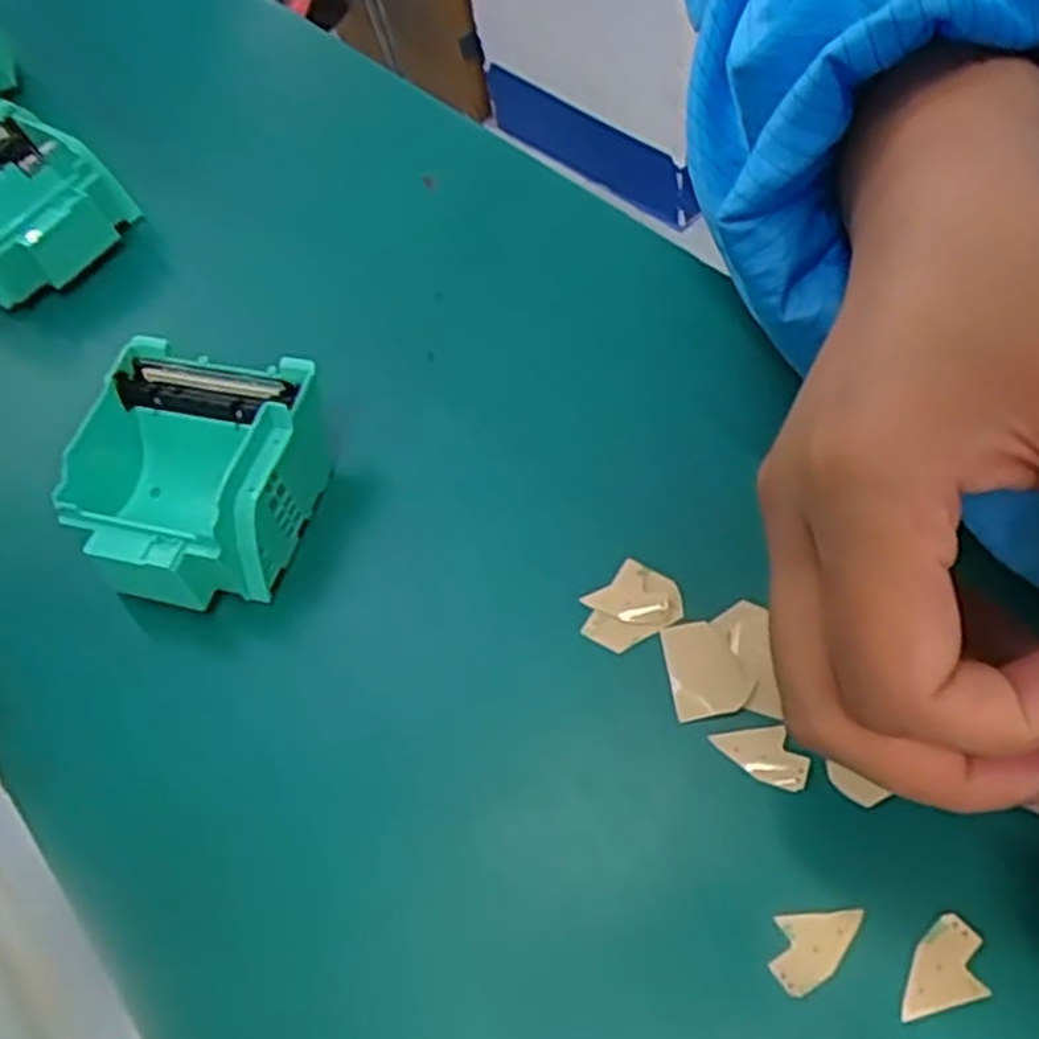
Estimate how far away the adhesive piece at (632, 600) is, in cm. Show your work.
Edges: (581, 634), (676, 582)
Actual span ≈ 3.3 cm
Span in the image = √((676 - 581)² + (634 - 582)²) = 108 px
Focal length ≈ 920 px
Depth = focal length × actual span / span in the image = 920 × 3.3 / 108 = 28.1 cm
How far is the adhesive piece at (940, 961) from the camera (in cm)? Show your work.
Edges: (946, 913), (946, 1011)
Actual span ≈ 2.4 cm
Span in the image = 1011 - 913 = 98 px
Depth = focal length × actual span / span in the image = 920 × 2.4 / 98 = 22.5 cm
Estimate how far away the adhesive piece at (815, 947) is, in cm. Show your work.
Edges: (774, 920), (863, 920)
Actual span ≈ 2.2 cm
Span in the image = 863 - 774 = 89 px
Depth = focal length × actual span / span in the image = 920 × 2.2 / 89 = 22.7 cm
